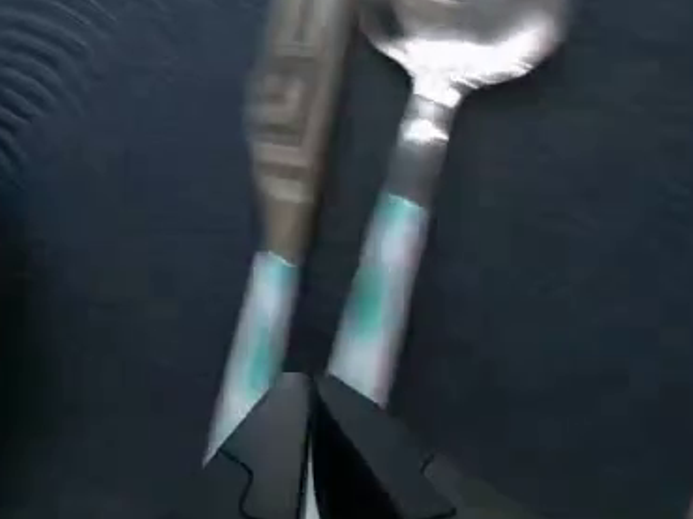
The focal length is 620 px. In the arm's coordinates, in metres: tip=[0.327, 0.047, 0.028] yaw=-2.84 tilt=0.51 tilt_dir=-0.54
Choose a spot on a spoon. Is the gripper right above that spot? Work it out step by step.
Spoon: at (466, 23)
Going straight down, the gripper lands at: (361, 388)
Gap right in the image ≈ 0.022 m
Gap up in the image ≈ 0.082 m
Image right, in the arm's axes = (cos(yaw), sin(yaw)) = (cos(-2.84), sin(-2.84)) = (-0.955, -0.297)
Image up, in the arm's axes = (-sin(yaw), cos(yaw)) = (0.297, -0.955)
Move = gap right × image right + gap up × image up = 0.022 × (-0.955, -0.297) + 0.082 × (0.297, -0.955) = (0.003, -0.085) m
New position = tip + move = (0.327, 0.047) + (0.003, -0.085) = (0.330, -0.038) m
Length of the move = √(0.003² + (-0.085)²) = 0.085 m
Lined up (within 0.02 m)? 0.085 ≥ 0.02, so no
